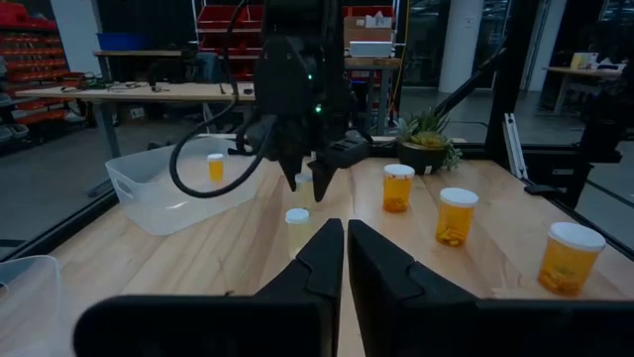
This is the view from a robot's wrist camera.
fingers-to-white cap at x=576, y=236 vertical offset, gripper frame (cm): 10.9 down
the white cap at x=576, y=236 lateral offset from the gripper axis (cm): 25.2 right
forward distance from the jaw tips along the tool axis to the white cap at x=576, y=236 (cm): 19.0
